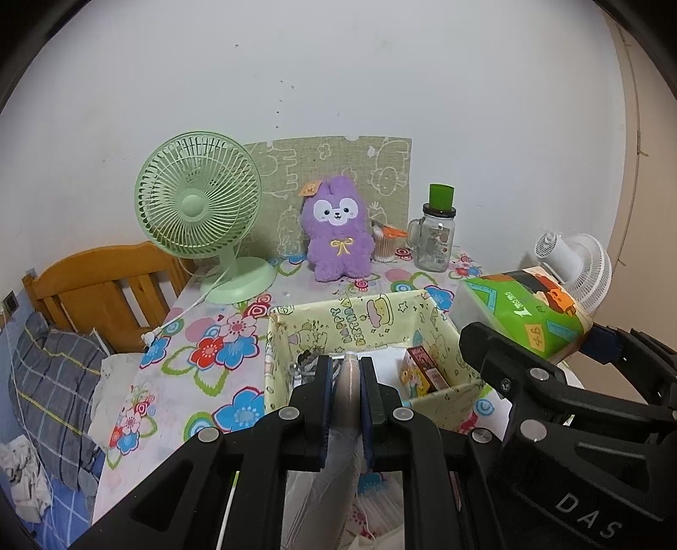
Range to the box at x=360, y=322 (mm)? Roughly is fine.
About 322 millimeters from the camera.

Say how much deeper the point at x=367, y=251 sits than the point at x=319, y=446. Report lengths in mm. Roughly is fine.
Around 460 millimeters, I think.

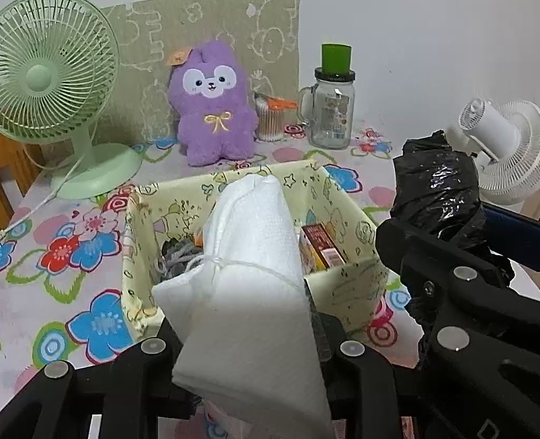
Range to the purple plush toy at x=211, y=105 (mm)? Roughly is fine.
About 492 millimeters from the camera.

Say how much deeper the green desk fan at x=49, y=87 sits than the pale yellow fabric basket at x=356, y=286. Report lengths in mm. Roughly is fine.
Around 79 millimeters, I think.

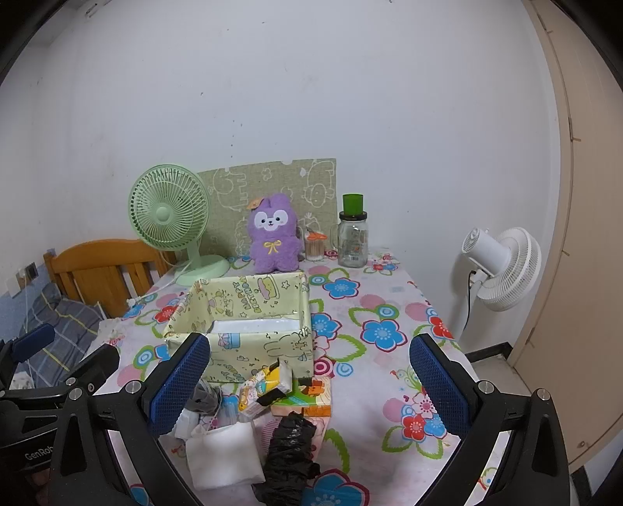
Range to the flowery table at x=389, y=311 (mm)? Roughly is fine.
About 444 millimeters from the camera.

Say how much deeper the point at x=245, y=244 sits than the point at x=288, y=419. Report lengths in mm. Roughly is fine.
Around 531 millimeters, I think.

